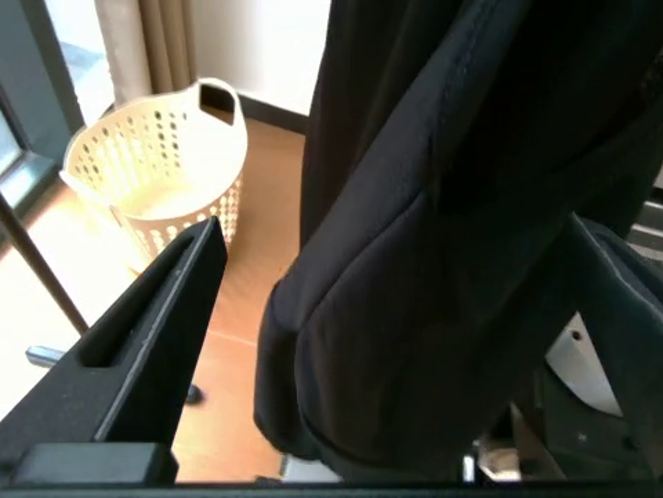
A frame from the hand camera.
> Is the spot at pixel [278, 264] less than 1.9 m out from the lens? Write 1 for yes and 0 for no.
1
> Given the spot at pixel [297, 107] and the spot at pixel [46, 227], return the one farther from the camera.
the spot at pixel [297, 107]
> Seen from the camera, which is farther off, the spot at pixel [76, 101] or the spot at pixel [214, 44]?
the spot at pixel [214, 44]
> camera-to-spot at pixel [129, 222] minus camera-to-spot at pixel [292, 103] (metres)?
-0.57 m
